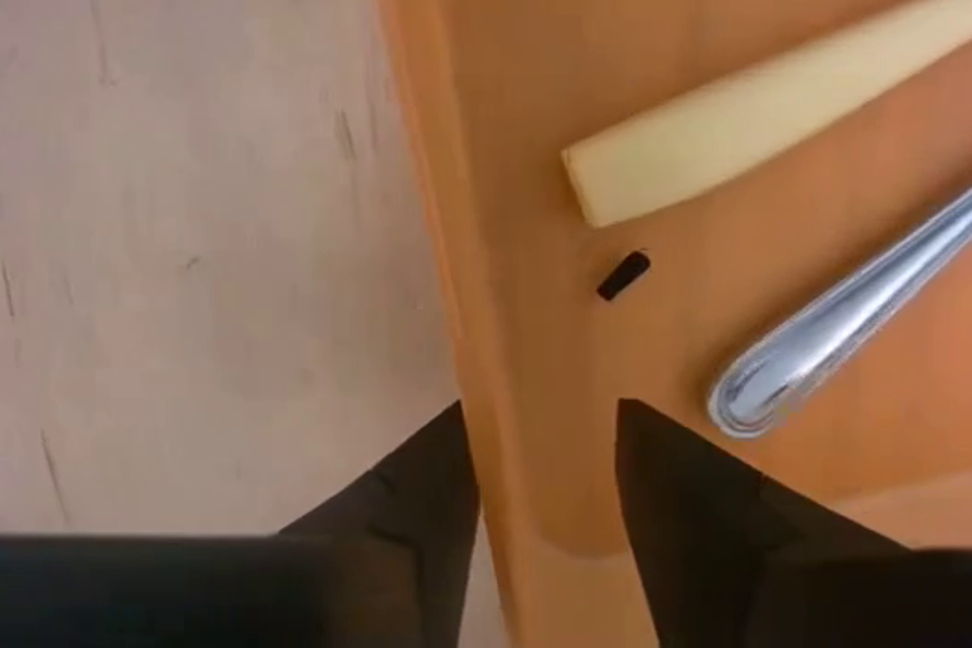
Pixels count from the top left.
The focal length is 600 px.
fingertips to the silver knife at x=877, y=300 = 3.3 inches.
